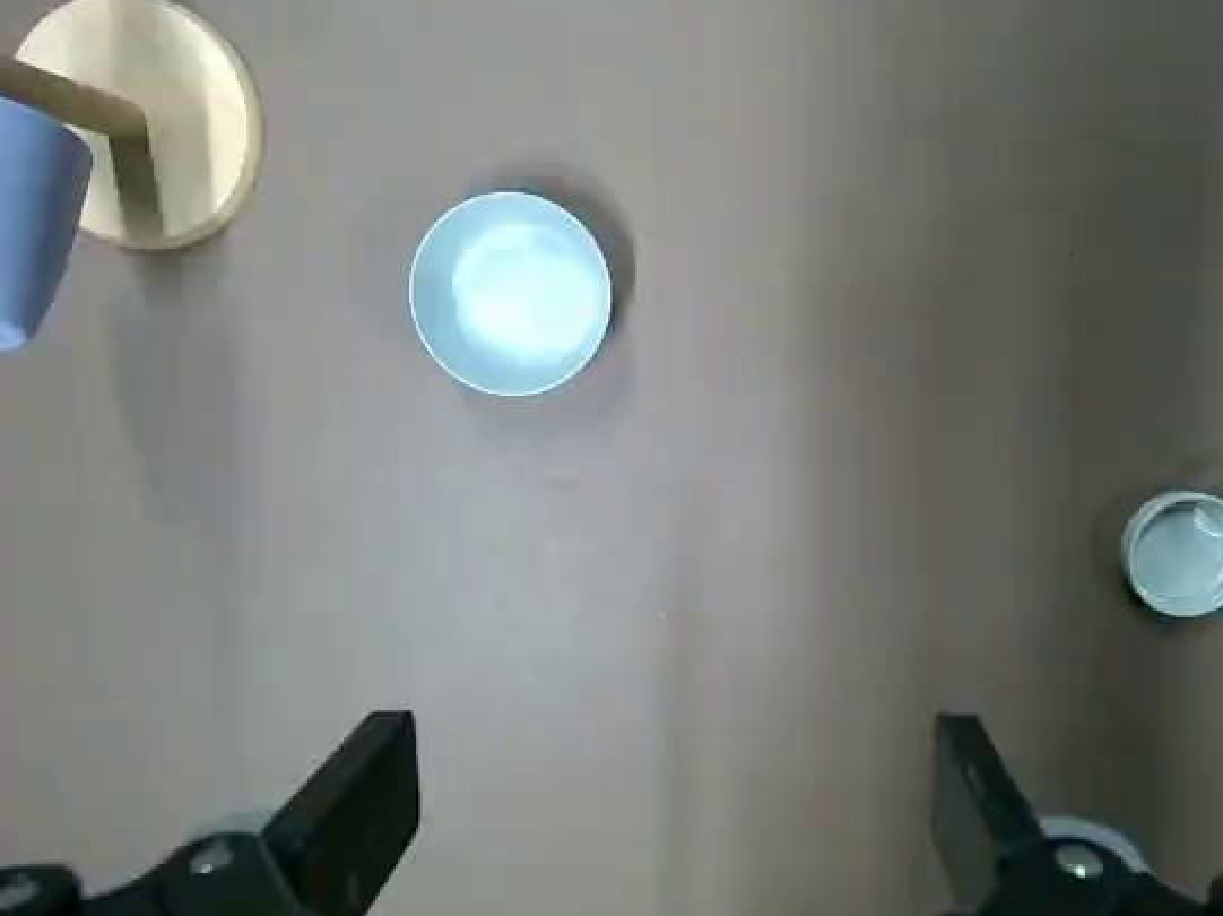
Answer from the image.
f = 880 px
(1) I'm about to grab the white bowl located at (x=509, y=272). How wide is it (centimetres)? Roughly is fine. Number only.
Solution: 12
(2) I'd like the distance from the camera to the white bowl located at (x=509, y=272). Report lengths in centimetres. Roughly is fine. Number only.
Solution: 55
